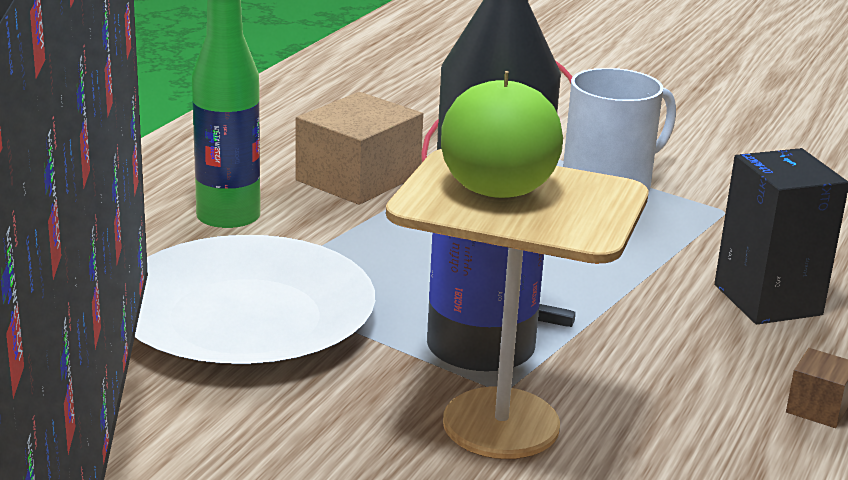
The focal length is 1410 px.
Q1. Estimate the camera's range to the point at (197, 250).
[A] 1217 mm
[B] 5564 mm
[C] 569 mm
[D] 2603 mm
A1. A

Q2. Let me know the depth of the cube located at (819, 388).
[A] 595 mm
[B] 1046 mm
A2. B

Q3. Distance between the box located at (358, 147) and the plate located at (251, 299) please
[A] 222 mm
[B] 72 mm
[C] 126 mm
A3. A

